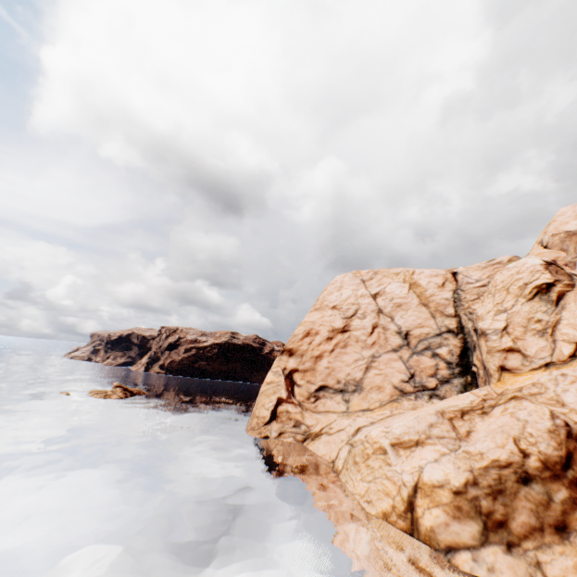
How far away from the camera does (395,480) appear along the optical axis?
66.4ft

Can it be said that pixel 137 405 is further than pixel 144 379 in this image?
No

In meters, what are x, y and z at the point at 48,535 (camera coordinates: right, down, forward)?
(-11.93, 12.34, 14.75)

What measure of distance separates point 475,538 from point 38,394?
58668 mm

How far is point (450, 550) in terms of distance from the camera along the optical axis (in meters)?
16.2

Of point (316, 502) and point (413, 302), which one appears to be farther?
point (413, 302)

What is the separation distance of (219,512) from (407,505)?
11838mm

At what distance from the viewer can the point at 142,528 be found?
1610cm

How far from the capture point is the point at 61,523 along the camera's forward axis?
622 inches

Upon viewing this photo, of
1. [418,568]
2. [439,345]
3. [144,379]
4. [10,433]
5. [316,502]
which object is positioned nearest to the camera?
[418,568]

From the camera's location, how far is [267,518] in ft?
60.2

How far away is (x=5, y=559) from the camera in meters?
12.9

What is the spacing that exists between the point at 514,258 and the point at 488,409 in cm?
2739

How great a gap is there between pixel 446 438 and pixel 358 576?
11346 mm

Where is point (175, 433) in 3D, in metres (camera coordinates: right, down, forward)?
(-12.72, 16.46, 33.39)

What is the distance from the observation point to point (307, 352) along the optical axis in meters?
48.9

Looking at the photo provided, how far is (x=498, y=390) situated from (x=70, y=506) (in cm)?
3240

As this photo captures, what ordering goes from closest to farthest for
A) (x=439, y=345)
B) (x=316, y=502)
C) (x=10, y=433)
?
(x=316, y=502) < (x=10, y=433) < (x=439, y=345)

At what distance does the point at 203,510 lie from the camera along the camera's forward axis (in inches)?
726

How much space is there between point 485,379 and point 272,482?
24.3 metres

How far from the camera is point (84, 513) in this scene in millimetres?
16918

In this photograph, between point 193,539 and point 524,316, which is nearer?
point 193,539

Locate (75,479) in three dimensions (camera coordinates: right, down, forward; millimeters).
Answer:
(-14899, 13400, 20743)
